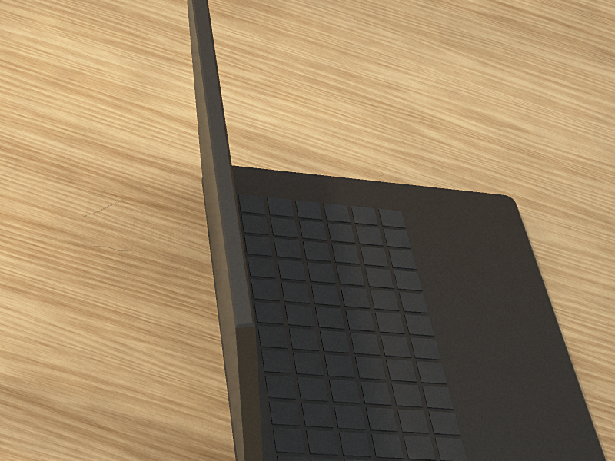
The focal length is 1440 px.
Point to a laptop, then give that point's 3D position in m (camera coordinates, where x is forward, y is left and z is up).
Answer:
[378, 313], at (0.876, -0.043, -0.051)

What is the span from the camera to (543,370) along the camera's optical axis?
0.878 meters

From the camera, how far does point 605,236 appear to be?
101.2 centimetres

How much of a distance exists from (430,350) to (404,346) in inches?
0.63

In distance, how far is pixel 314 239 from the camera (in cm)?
91.1

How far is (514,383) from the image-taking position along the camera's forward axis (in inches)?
34.02

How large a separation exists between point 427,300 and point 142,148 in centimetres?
21.5

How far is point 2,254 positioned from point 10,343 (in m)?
0.069

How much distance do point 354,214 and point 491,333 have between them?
4.77 inches

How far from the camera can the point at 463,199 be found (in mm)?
981

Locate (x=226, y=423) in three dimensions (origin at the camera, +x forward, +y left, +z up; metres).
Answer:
(0.799, 0.045, -0.107)

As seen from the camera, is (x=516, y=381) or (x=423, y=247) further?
(x=423, y=247)

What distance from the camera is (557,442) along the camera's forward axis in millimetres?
838

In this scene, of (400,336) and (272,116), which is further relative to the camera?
(272,116)

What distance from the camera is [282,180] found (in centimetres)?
94.6

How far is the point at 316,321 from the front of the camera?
0.859 metres

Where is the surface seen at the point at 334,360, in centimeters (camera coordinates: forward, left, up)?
(83.8, -1.5, -7.6)
